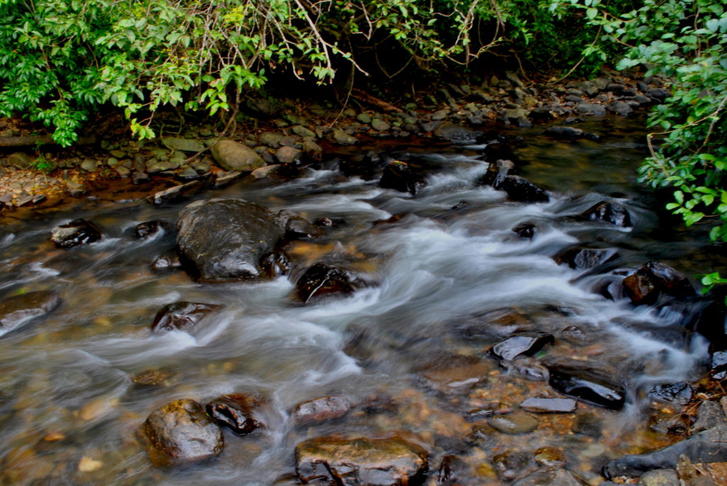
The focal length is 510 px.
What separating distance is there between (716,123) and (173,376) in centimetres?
513

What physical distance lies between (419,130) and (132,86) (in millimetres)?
6545

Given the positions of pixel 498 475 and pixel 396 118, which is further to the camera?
pixel 396 118

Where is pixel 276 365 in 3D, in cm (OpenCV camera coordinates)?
(-73, 103, 430)

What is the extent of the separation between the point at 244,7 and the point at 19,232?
13.7ft

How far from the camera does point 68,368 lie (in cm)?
425

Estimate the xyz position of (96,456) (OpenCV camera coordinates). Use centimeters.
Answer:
(-170, 136, 326)

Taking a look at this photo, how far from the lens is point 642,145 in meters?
9.12

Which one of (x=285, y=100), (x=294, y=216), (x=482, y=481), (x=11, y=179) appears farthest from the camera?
(x=285, y=100)

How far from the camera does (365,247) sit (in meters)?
6.16

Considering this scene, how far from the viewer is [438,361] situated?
4039 mm

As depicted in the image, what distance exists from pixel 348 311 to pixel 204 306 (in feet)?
4.48

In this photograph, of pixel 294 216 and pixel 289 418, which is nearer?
pixel 289 418

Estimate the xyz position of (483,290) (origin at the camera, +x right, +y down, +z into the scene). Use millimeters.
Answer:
(1227, 488, 5250)

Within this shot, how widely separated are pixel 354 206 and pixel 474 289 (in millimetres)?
2757

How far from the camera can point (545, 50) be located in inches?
537

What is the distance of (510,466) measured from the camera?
2959 millimetres

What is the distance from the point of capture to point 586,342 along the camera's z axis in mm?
4125

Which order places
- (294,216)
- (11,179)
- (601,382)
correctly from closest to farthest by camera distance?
(601,382)
(294,216)
(11,179)

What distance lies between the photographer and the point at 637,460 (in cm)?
284

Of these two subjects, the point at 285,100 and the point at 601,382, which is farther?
the point at 285,100

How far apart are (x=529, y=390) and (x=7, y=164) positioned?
821cm

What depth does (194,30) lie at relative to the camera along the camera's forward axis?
5.66 meters
